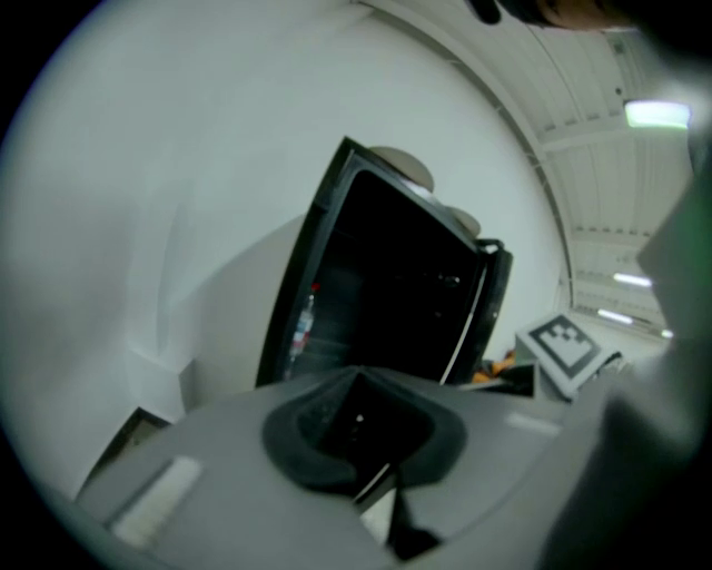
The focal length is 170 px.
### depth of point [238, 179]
The estimated depth of point [238, 179] from the camera is 41.2 cm.

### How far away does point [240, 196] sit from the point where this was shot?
Looking through the camera, point [240, 196] is about 42.9 cm away.

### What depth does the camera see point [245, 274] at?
Relative to the camera, point [245, 274] sits at a depth of 47.4 cm.

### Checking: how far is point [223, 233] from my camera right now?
The z-distance from the camera to point [223, 233] is 43.0 cm.

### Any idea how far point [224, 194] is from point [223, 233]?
The distance separating point [224, 194] and point [223, 233] is roughly 12.5 cm.

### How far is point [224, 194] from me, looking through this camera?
Measured from the camera, point [224, 194] is 40.4 cm away.

